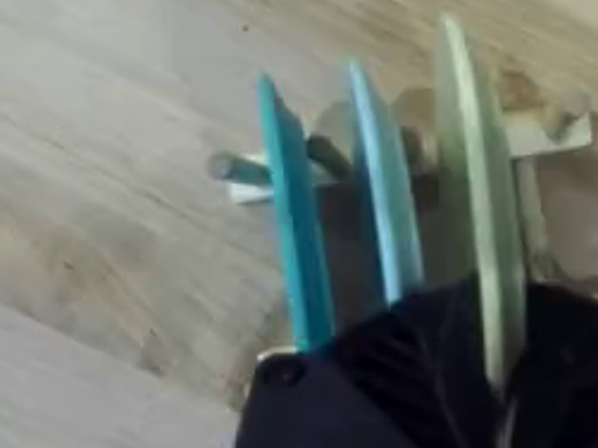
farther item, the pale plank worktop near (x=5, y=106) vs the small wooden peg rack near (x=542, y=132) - The pale plank worktop.
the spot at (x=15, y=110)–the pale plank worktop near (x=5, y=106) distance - 0.4 centimeters.
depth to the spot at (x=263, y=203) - 32.3 centimeters.
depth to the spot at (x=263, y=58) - 32.4 centimeters.
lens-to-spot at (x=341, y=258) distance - 29.7 centimeters.
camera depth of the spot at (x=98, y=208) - 33.3 centimeters.
